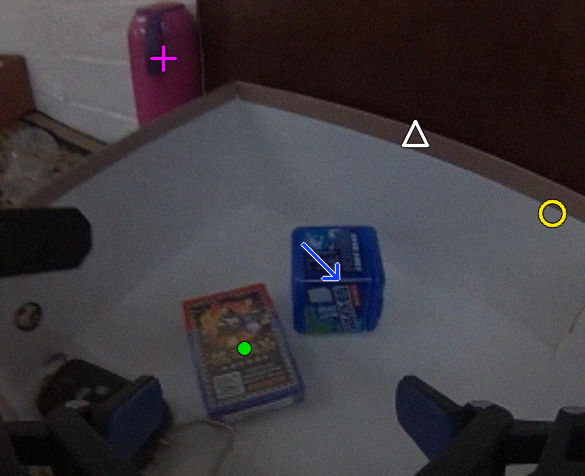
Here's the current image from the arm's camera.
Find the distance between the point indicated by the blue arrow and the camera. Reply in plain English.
The camera is 255 millimetres from the point indicated by the blue arrow.
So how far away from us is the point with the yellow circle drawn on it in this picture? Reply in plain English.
The camera is 227 millimetres from the point with the yellow circle drawn on it.
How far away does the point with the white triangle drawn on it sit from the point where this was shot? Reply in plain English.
I'd estimate 264 millimetres.
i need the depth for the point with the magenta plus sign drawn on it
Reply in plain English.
328 millimetres, roughly.
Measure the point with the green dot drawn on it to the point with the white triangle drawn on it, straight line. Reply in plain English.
Somewhere around 172 millimetres.
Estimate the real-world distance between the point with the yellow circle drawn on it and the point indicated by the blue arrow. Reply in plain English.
~138 millimetres
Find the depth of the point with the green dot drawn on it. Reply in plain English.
The depth is 260 millimetres.
